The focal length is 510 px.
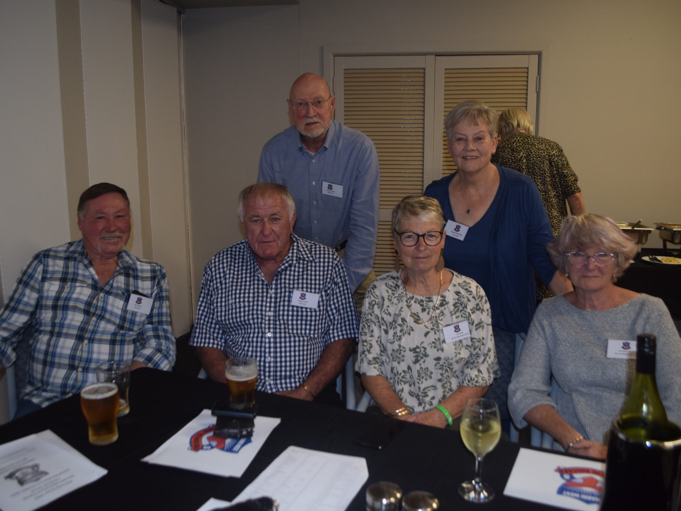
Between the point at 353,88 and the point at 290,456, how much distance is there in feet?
13.9

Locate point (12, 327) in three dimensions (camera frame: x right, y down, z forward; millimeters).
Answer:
(-1349, 296, 2060)

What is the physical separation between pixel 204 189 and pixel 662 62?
14.6 feet

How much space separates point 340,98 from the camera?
491 centimetres

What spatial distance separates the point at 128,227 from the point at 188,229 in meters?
2.83

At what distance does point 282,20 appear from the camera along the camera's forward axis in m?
4.82

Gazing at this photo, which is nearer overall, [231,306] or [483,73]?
[231,306]

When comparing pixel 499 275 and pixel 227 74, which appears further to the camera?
pixel 227 74

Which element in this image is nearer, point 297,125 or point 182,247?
point 297,125

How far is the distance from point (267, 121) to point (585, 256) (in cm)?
373

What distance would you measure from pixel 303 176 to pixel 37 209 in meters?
1.50

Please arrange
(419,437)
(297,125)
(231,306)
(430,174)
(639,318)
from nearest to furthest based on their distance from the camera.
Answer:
1. (419,437)
2. (639,318)
3. (231,306)
4. (297,125)
5. (430,174)

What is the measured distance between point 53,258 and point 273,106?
3.18 m

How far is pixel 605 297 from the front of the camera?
1.85 m

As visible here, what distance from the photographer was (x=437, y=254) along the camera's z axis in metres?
2.00

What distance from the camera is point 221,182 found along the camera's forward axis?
16.5 ft

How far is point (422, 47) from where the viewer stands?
4.77 m

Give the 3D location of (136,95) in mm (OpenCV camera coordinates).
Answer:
(-1596, -1257, 3945)

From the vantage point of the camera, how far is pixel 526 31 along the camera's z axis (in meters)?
4.68

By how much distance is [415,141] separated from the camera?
4.97m

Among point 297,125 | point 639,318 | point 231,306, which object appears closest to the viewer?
point 639,318

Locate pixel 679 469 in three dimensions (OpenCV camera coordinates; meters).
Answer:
(0.56, 0.35, 0.85)

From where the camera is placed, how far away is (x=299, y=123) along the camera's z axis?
2.87 meters
